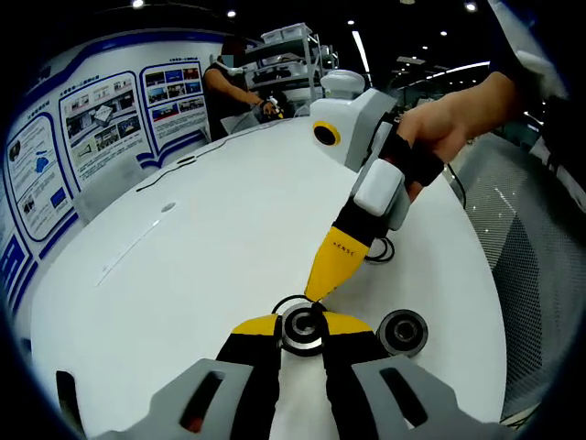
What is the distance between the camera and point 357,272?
18.8cm

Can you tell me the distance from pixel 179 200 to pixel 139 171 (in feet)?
2.157

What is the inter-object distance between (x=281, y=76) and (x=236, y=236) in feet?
8.168

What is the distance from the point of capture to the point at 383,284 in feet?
0.561

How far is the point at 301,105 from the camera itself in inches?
86.36

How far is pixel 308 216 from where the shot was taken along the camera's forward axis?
279 millimetres

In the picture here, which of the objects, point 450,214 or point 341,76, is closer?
point 341,76

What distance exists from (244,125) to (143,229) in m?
1.352

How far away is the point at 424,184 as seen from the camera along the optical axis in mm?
155

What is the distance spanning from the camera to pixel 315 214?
0.281 metres

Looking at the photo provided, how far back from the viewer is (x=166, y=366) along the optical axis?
0.116 meters

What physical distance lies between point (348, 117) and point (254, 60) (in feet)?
10.446

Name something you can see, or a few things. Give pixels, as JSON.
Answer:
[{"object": "rubber ring", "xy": [287, 301]}]

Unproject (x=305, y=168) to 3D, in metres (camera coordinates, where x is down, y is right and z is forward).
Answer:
(-0.132, 0.018, 0.437)

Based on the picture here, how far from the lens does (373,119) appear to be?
12.4cm

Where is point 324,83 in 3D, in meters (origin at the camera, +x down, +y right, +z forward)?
(-0.125, 0.024, 0.138)

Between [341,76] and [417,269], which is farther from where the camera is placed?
[417,269]

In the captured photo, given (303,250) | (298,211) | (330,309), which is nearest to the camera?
(330,309)
